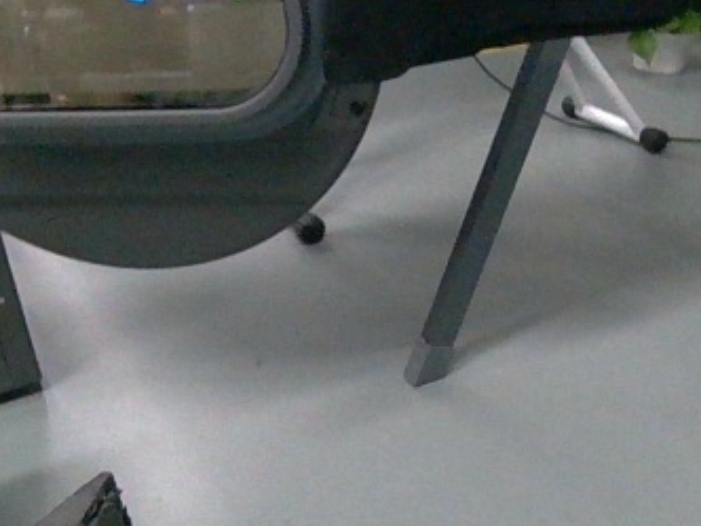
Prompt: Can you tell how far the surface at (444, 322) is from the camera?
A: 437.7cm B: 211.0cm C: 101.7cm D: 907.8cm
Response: C

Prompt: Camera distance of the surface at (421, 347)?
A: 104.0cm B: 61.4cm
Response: A

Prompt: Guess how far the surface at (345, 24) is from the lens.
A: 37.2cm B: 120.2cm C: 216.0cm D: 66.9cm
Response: D

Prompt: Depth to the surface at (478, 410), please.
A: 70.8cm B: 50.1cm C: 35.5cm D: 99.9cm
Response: D

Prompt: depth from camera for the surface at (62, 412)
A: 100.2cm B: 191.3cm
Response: A

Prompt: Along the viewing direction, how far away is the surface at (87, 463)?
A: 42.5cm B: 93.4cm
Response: B

